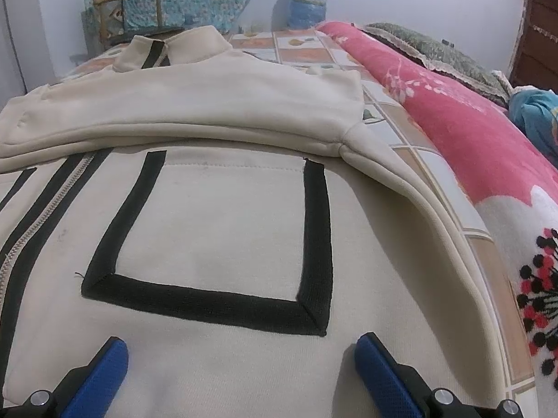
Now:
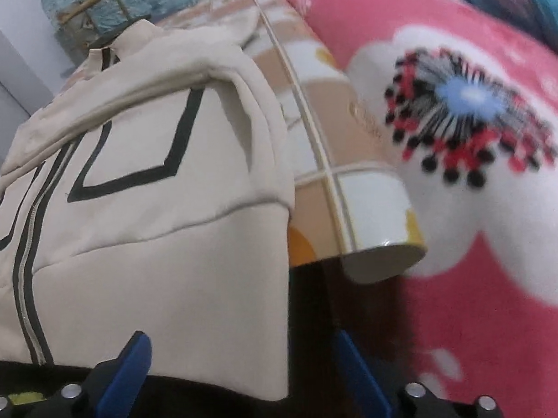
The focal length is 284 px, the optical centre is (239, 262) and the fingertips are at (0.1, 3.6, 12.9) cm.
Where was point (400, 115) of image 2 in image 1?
[533, 304]
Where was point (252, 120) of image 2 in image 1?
[476, 301]
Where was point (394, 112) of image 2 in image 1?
[527, 297]
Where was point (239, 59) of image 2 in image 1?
[390, 153]
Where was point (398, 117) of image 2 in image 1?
[530, 305]
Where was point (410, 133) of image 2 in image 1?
[538, 329]
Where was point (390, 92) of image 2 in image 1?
[527, 271]
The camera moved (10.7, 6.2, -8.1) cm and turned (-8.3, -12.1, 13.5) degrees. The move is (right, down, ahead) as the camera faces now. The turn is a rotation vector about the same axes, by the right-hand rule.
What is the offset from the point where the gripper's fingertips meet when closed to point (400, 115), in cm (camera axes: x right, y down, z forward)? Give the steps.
Match in image 1: (533, 304)
Lens distortion: too large to triangulate
Depth ≈ 14.3 cm
Right of the camera ≈ 10.4 cm
Down from the camera ≈ -9.5 cm
From the fingertips = (right, down, depth) - fingertips = (10.4, -9.5, 14.3) - (0.1, 3.6, 12.9) = (10.3, -13.1, 1.4) cm
If I closed now, would that point be between the fingertips? no
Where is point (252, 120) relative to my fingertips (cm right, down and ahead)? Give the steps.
Match in image 1: (476, 301)
Lens distortion: too large to triangulate
Depth ≈ 14.8 cm
Right of the camera ≈ 0.8 cm
Down from the camera ≈ -8.2 cm
From the fingertips = (right, down, depth) - fingertips = (0.8, -8.2, 14.8) - (0.1, 3.6, 12.9) = (0.7, -11.8, 1.9) cm
If I closed now, would that point be between the fingertips? no
